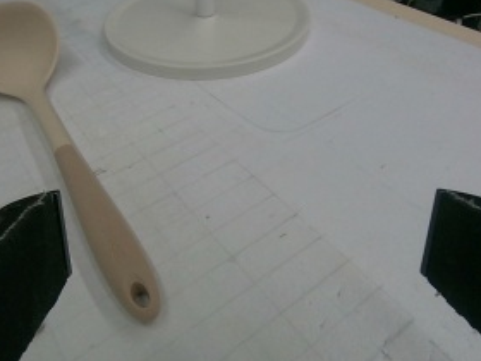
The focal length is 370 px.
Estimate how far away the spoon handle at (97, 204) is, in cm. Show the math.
True size ≈ 2.1 cm
Edge pixels: (78, 216), (111, 197)
Size in the image = √((111 - 78)² + (216 - 197)²) = 38 px
Distance = focal length × true size / size in the image = 370 × 2.1 / 38 = 20.4 cm
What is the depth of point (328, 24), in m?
0.374
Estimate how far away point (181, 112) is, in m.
0.289
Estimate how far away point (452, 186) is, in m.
0.222
